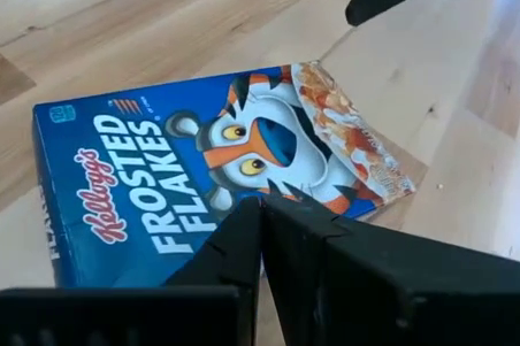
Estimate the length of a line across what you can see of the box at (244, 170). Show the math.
Physical size: about 12.4 cm
Edge pixels: (44, 203), (383, 148)
Apparent size = sqrt((383 - 44)^2 + (203 - 148)^2) = 343 px
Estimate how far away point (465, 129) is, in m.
0.241
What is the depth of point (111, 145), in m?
0.118
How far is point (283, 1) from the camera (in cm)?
28.3
